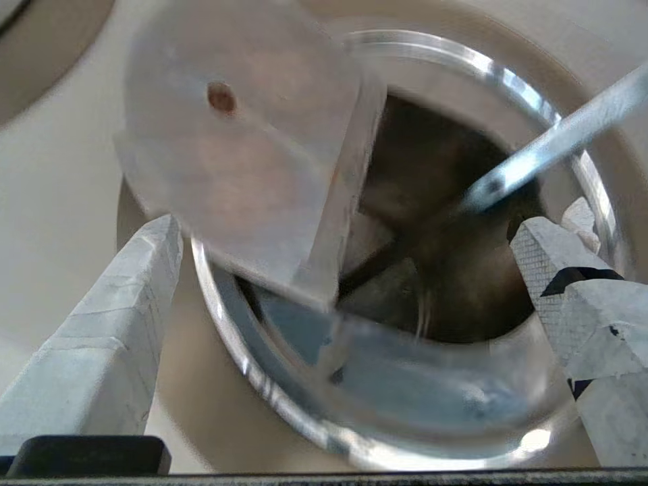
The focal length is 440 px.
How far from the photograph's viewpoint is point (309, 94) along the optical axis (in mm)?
215

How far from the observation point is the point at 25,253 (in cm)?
19.5

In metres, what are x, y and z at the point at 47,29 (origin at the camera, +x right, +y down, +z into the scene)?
(-0.150, -0.116, 0.230)

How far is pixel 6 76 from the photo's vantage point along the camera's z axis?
0.219m

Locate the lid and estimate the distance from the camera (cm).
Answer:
[257,171], 19.4 cm

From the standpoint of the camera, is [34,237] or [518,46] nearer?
[34,237]

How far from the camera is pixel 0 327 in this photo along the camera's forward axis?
18.3 cm

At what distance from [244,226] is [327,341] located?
0.211 feet

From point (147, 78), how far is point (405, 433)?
18.4 centimetres

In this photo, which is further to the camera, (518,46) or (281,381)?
(518,46)

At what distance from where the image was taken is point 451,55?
0.272 m

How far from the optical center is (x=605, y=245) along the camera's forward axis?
0.267 meters

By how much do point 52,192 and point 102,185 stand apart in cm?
2.3

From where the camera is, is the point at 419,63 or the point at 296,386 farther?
the point at 419,63

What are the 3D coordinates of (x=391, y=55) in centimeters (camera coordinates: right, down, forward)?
(4.0, -11.3, 26.2)

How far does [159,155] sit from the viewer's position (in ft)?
0.564

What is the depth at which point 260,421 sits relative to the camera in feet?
0.612

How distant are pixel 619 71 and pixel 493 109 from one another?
0.386 ft

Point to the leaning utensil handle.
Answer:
[594,111]
